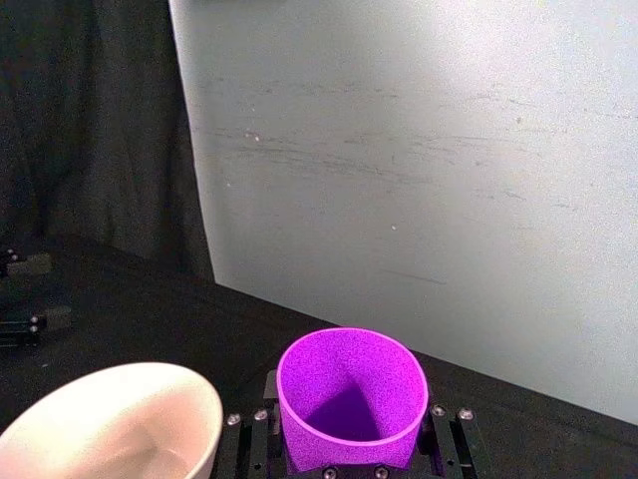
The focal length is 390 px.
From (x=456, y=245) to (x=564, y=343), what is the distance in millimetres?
242

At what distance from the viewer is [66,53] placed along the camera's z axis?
2.387 ft

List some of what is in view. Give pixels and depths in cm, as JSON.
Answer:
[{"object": "cup", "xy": [349, 394], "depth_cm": 16.5}]

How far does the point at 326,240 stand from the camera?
83.5cm

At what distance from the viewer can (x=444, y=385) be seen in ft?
1.335

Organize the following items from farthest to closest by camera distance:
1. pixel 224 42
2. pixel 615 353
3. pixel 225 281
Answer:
pixel 225 281 → pixel 224 42 → pixel 615 353

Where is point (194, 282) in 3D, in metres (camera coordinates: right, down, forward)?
(-0.189, 0.066, 0.602)

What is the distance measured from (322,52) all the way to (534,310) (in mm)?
593

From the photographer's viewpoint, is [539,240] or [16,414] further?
[539,240]

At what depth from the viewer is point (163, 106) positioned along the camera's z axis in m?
0.829

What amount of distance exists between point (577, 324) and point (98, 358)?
70.5 centimetres

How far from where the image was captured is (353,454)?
115 mm

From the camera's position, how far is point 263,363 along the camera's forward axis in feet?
1.417

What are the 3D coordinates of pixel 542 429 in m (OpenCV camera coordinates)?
(0.206, 0.174, 0.357)

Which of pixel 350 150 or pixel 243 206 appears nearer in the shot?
pixel 350 150

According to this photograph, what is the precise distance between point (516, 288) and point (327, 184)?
1.303ft

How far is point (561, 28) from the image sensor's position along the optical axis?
0.537 metres

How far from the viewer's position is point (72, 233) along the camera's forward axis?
832mm
